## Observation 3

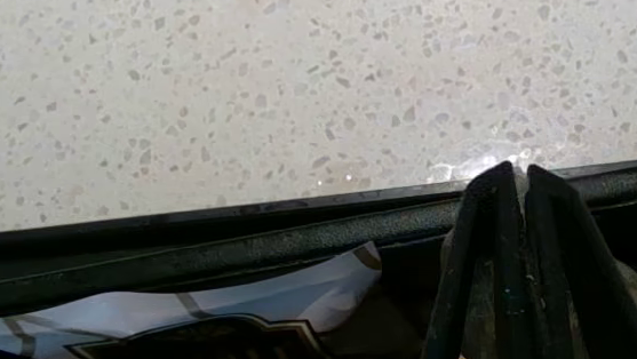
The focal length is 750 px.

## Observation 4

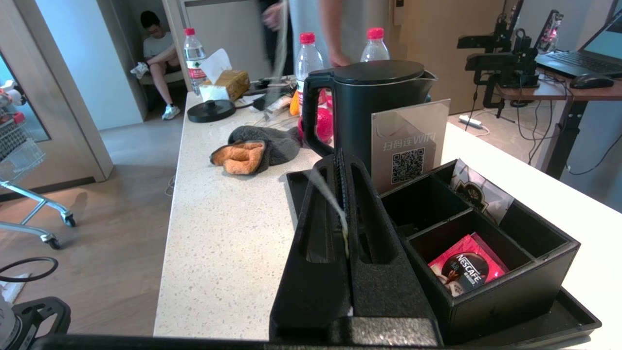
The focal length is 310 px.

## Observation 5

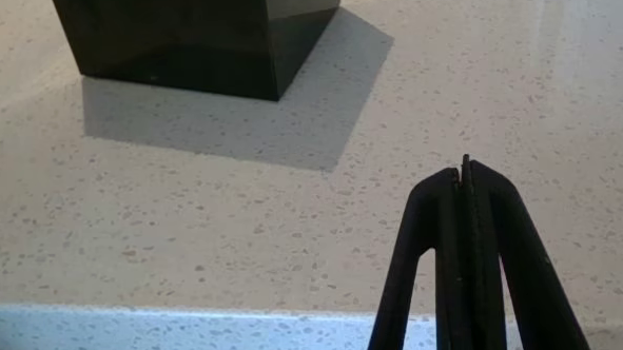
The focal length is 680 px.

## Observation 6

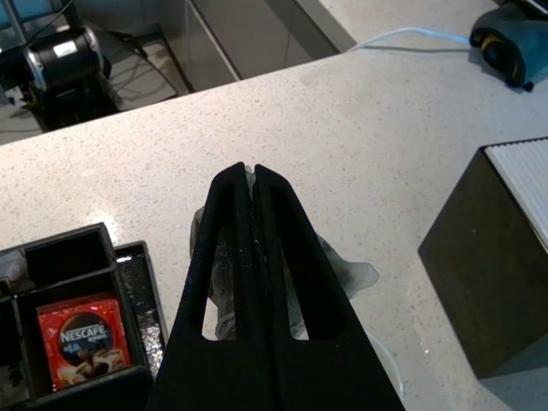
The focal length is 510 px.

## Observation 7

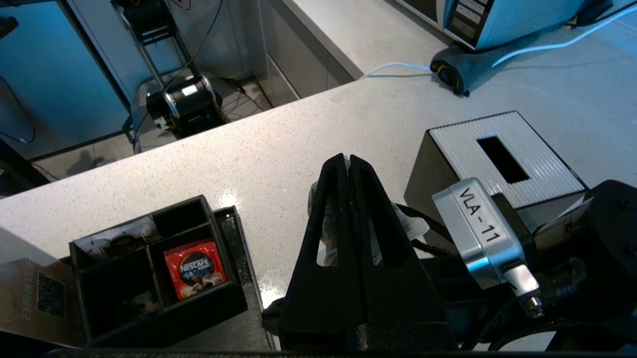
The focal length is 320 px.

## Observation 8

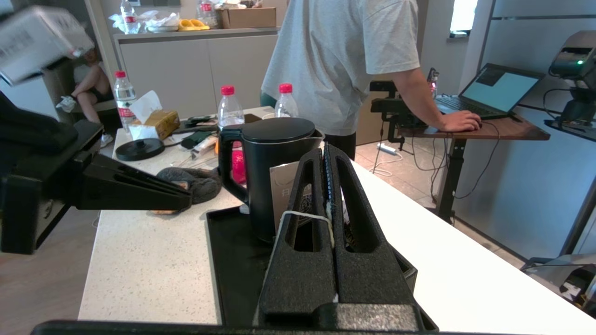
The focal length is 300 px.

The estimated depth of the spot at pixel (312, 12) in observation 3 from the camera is 0.26 m.
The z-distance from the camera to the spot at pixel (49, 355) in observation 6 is 0.38 m.
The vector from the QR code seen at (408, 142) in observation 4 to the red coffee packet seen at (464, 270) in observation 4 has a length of 0.16 m.
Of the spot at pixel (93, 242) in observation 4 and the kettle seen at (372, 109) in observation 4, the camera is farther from the spot at pixel (93, 242) in observation 4.
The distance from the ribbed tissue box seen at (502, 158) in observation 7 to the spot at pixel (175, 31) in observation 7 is 1.23 m.
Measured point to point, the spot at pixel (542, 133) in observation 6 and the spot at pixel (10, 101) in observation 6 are 1.31 m apart.
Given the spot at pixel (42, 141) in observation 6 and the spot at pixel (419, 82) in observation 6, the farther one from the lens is the spot at pixel (419, 82) in observation 6.
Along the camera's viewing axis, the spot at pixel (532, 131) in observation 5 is 0.37 m out.
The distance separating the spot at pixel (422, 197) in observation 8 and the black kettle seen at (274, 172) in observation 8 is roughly 1.89 m.
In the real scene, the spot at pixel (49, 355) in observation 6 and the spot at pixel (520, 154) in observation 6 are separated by 0.39 m, point to point.
